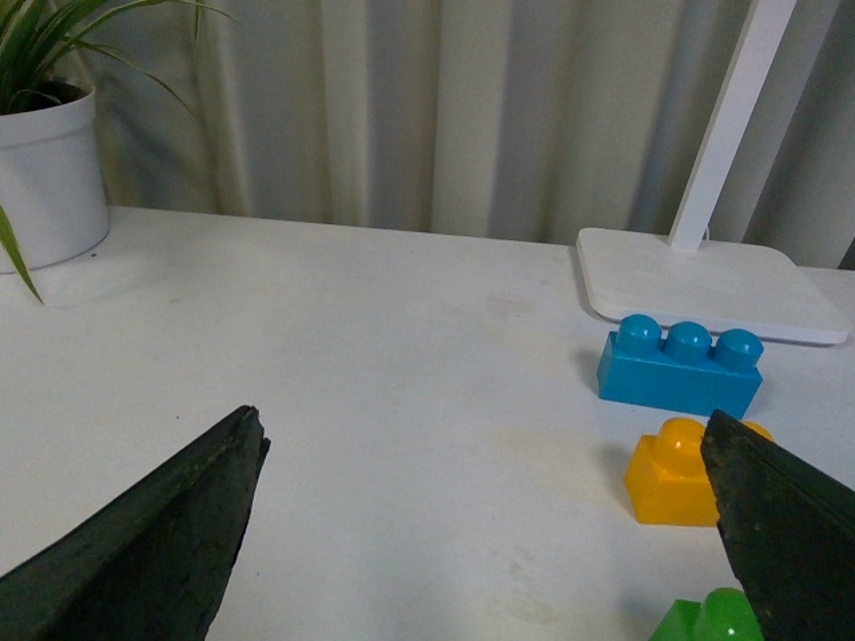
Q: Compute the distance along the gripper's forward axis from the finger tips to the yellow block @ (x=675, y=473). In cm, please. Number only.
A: 12.2
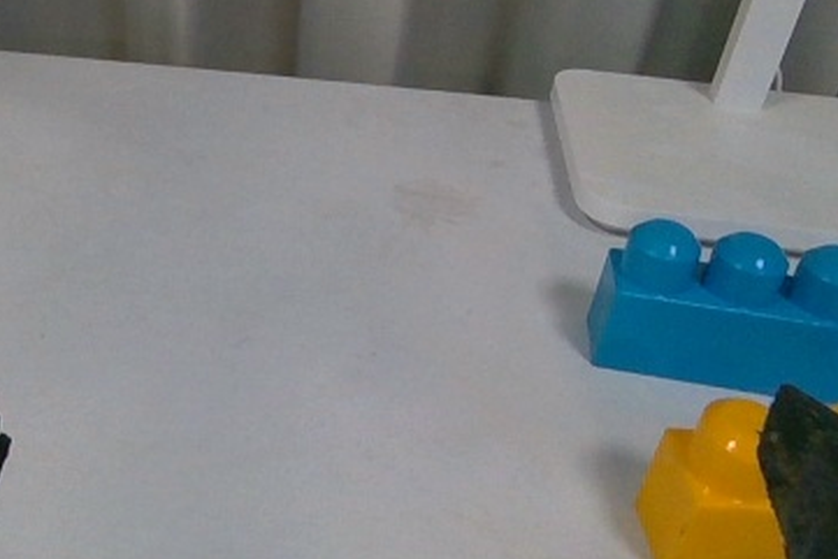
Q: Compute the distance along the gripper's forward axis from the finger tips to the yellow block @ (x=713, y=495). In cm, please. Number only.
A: 12.3
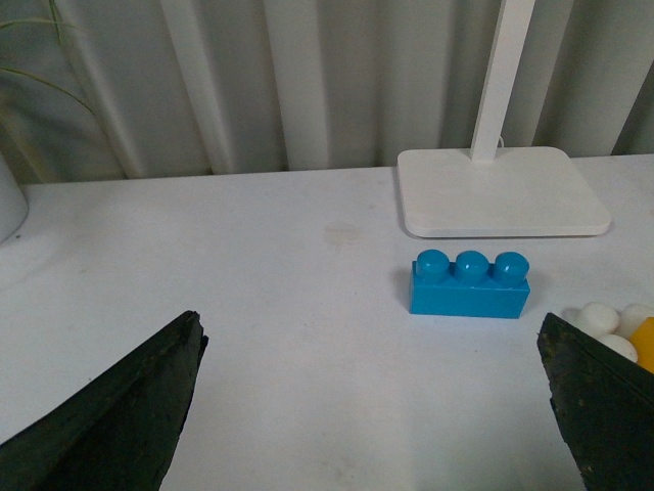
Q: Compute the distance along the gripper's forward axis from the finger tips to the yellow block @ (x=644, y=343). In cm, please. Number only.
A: 15.0
